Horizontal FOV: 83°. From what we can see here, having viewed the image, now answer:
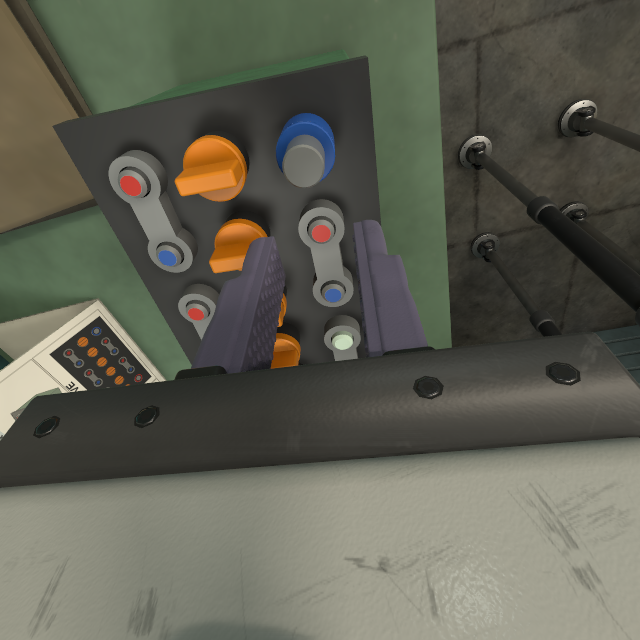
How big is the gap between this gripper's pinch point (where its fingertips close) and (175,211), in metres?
0.101

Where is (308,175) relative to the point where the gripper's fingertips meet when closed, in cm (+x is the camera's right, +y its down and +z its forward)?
(-0.4, -3.2, 0.2)

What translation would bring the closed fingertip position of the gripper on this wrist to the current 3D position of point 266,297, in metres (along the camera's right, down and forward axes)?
(-0.017, 0.021, -0.028)

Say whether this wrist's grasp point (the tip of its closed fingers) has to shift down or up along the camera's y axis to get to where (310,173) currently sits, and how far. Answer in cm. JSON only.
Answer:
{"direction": "up", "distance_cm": 3.3}

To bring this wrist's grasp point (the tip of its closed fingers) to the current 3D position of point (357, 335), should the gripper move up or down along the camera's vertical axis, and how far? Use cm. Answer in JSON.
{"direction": "down", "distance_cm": 3.9}

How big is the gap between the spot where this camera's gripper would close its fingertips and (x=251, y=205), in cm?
7.1

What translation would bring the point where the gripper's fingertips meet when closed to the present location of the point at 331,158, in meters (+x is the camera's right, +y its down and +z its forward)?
(0.006, -0.045, 0.015)

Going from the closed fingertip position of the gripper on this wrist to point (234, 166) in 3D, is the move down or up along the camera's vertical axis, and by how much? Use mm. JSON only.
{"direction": "up", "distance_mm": 39}

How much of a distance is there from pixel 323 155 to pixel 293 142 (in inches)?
0.54

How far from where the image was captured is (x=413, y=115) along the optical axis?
0.323 meters

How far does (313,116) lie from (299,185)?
3.9 centimetres

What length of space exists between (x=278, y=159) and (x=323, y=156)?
0.080 feet

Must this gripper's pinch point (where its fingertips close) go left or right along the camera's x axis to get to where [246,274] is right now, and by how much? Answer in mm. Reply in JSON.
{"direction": "left", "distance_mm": 24}

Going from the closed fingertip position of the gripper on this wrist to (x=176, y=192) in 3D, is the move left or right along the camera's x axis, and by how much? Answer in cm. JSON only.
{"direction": "left", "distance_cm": 7.7}

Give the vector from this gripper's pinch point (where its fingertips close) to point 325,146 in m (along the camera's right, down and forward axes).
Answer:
(0.004, -0.049, 0.011)

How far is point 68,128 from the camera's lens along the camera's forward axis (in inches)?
6.96

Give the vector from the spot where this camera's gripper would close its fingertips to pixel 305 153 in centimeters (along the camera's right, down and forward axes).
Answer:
(-0.5, -3.9, -0.3)

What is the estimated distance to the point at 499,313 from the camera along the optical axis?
150.1 cm

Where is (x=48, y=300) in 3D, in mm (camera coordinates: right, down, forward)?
(-346, -25, 461)

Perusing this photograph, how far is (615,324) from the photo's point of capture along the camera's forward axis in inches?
60.19
